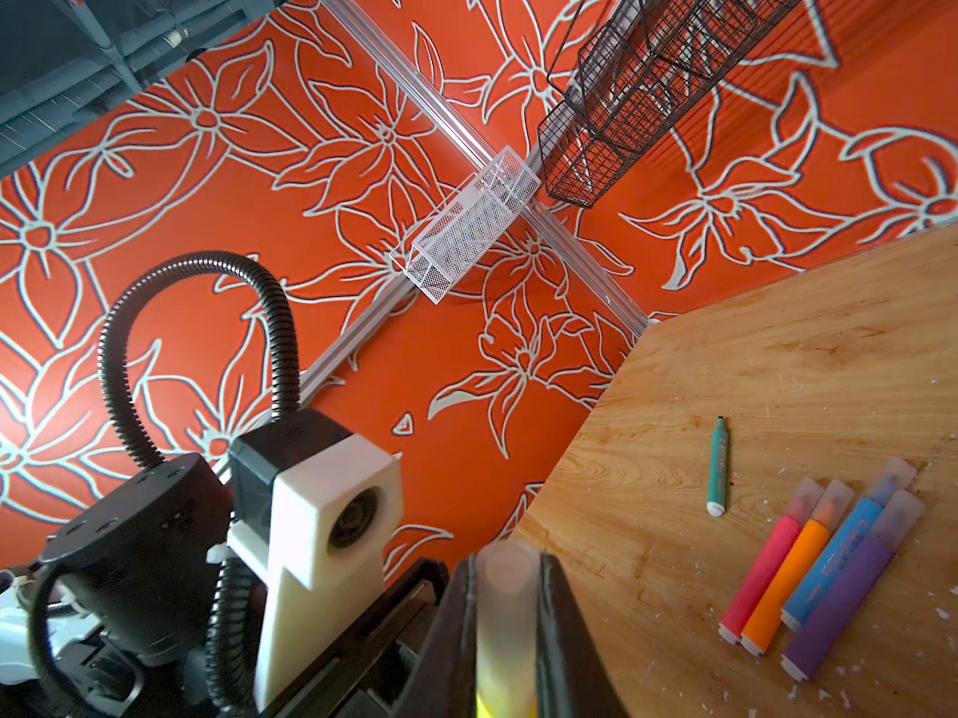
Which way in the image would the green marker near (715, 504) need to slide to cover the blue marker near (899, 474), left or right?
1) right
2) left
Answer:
1)
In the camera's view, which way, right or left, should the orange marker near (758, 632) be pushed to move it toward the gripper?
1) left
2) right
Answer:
1)
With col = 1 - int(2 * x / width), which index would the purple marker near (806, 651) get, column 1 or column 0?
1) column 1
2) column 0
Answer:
2)
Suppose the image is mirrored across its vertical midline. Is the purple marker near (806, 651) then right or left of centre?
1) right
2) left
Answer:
2)
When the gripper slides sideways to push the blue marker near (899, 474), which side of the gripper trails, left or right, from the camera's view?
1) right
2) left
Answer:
2)
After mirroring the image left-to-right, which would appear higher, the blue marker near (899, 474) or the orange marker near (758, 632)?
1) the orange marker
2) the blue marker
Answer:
2)
